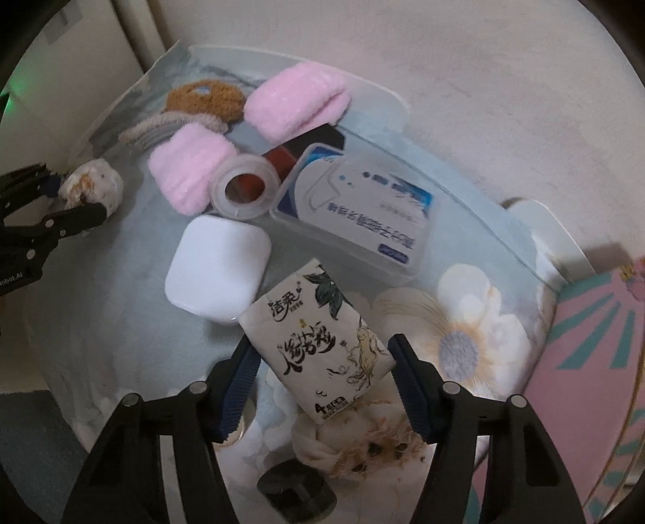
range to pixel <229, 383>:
7.3 centimeters
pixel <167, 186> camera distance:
13.6 centimeters
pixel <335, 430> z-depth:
10.0 centimeters
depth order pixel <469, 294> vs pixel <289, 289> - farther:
pixel <469, 294>
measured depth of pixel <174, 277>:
12.5 centimeters
